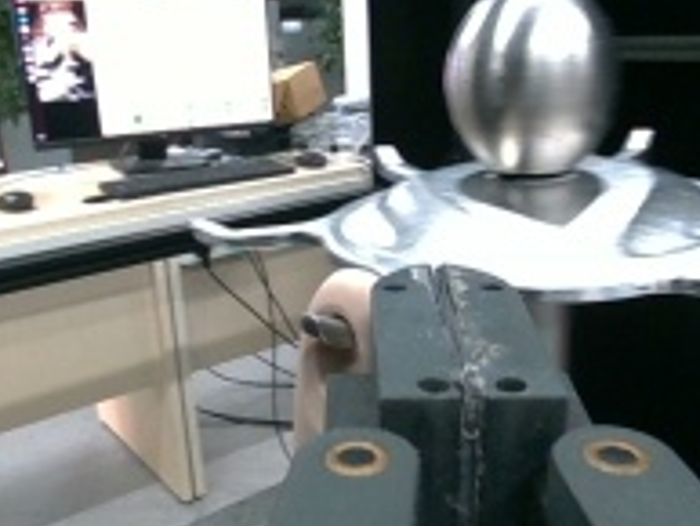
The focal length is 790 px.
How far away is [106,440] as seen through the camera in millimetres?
2181

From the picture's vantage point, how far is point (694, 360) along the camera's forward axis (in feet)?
4.337

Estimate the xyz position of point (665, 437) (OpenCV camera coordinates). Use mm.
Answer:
(572, 315, 1400)

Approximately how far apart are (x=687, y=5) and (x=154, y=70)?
1.192m

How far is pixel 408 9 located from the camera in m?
1.414

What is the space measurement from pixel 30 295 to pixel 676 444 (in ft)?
4.077

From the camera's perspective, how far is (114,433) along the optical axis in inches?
87.17

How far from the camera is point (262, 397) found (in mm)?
2321

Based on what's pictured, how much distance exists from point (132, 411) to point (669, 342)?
1316 mm

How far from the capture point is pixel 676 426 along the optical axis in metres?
1.378

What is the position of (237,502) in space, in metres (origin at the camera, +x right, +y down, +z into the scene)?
(-0.262, 0.563, 1.846)

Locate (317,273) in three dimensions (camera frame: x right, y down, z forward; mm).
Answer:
(-77, 27, 1905)

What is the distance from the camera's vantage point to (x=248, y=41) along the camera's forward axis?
6.531ft

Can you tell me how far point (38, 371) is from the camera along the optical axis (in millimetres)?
1586

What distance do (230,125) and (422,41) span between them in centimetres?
72.7

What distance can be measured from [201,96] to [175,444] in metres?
0.846

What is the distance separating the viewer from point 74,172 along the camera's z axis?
1942 mm

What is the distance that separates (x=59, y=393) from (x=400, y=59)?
0.954m
